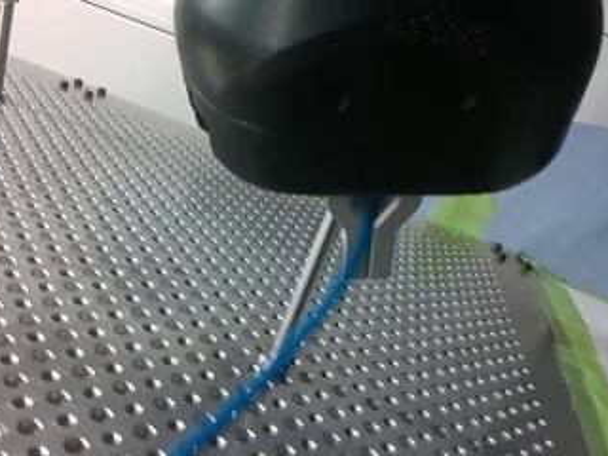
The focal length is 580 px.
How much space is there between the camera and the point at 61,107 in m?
0.60

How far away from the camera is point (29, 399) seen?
0.24m

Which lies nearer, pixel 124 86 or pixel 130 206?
pixel 130 206

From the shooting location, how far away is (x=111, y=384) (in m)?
0.27

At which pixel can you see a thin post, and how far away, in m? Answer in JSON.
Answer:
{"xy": [306, 276], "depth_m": 0.296}

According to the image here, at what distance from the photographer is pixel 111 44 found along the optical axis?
115.3cm

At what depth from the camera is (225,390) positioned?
0.943 feet

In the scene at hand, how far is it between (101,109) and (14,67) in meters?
0.12

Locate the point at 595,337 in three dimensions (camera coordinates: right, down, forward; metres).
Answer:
(0.270, 0.101, 0.525)

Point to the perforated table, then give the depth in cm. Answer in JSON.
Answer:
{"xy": [56, 285], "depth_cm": 32.0}

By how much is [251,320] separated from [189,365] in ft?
0.22

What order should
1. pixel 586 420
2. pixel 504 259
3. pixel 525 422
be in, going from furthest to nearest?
pixel 504 259, pixel 586 420, pixel 525 422

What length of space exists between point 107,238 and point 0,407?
165mm

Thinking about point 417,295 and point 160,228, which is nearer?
point 160,228

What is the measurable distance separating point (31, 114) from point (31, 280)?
285 mm

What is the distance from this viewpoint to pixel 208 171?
0.57 metres

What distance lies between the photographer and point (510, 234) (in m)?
0.87

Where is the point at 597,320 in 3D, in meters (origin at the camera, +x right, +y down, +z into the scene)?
(0.295, 0.093, 0.572)

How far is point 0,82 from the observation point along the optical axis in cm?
55.6

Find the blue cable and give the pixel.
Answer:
(228, 411)
